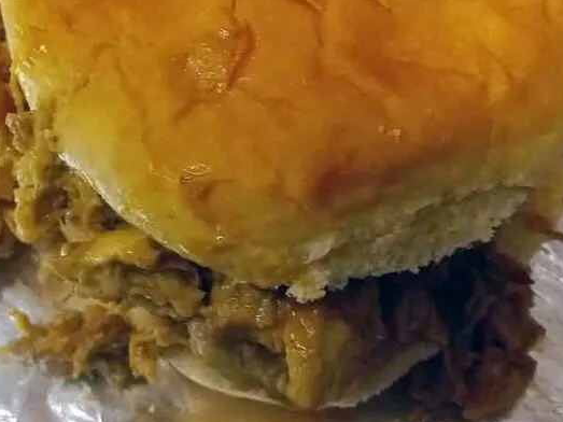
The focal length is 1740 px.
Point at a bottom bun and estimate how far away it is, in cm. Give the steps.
Location: (342, 399)
Edges: (182, 375), (437, 351)
Apparent size = sqrt((437 - 182)^2 + (375 - 351)^2) = 256 px
True size: about 4.5 cm
Depth = focal length * true size / apparent size = 1740 * 4.5 / 256 = 30.6 cm
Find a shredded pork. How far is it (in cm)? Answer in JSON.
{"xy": [208, 305], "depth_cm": 28.8}
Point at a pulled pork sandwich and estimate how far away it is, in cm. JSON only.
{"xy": [292, 76], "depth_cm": 26.9}
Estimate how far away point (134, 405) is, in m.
0.319
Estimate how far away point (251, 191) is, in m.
0.266
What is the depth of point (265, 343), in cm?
28.7
